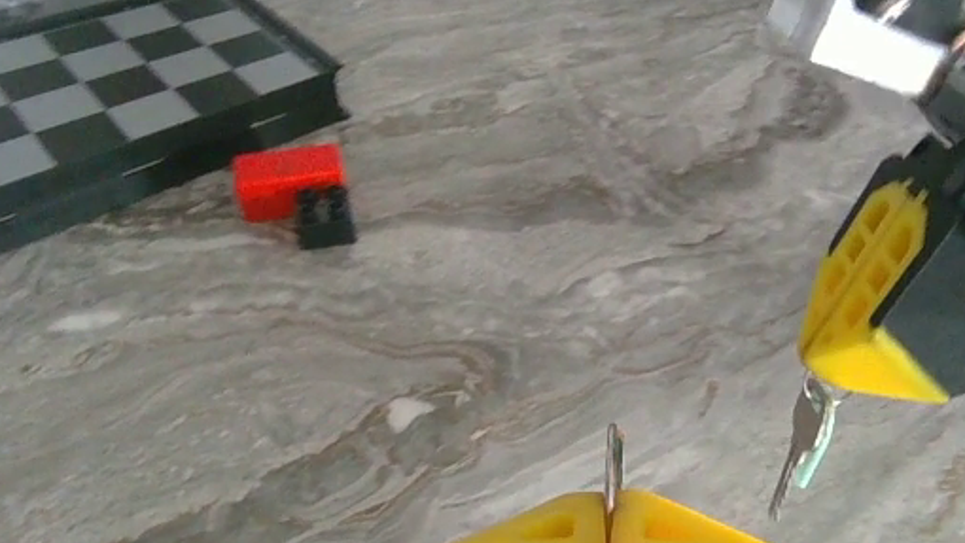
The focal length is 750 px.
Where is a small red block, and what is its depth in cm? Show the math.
Location: (271, 176)
Opposite edges: (235, 191), (343, 175)
Apparent size = sqrt((343 - 235)**2 + (191 - 175)**2) = 109 px
Physical size ~ 6.0 cm
Depth = focal length * physical size / apparent size = 750 * 6.0 / 109 = 41.3 cm
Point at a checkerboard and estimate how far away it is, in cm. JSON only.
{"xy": [116, 101], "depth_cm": 45.1}
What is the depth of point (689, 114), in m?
0.56
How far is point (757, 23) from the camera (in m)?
0.68
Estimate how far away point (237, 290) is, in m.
0.40
